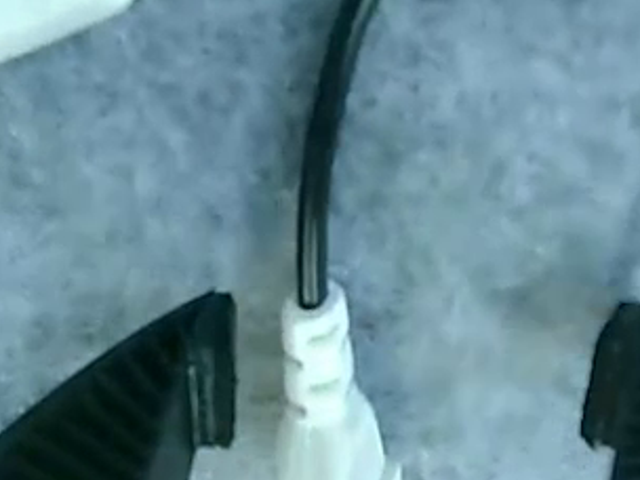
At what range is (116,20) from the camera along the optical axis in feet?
0.352

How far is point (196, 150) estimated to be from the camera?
0.117 m

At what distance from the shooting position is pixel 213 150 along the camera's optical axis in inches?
4.58

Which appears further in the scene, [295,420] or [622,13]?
[295,420]

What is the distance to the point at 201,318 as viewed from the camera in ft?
0.384

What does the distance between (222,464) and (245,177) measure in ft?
0.176

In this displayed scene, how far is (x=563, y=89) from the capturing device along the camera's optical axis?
0.349ft

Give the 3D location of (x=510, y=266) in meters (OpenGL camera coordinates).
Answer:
(0.024, -0.003, -0.122)

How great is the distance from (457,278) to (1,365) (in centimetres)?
6.9

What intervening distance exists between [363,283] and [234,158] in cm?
2.5

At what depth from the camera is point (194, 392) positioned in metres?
0.114

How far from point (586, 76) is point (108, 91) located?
5.6 centimetres

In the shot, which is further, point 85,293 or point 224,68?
point 85,293

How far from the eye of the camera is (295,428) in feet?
0.419

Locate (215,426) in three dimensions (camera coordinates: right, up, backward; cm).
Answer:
(-1.3, -2.3, -11.9)

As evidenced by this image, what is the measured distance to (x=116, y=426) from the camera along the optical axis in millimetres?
102

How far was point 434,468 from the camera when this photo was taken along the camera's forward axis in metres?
0.147

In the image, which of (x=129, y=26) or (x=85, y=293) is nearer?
(x=129, y=26)

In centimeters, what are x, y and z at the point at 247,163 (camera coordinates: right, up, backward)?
(-0.9, 0.9, -11.7)

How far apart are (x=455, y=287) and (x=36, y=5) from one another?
0.211 ft

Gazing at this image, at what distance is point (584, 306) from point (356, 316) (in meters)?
0.030
